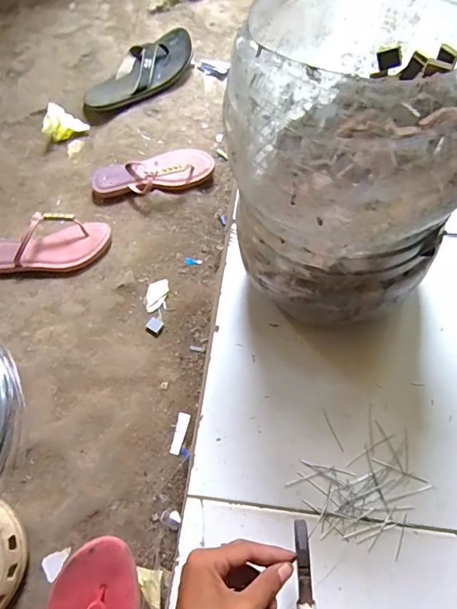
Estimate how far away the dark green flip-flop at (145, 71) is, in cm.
91.3
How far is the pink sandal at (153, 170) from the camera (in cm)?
80.5
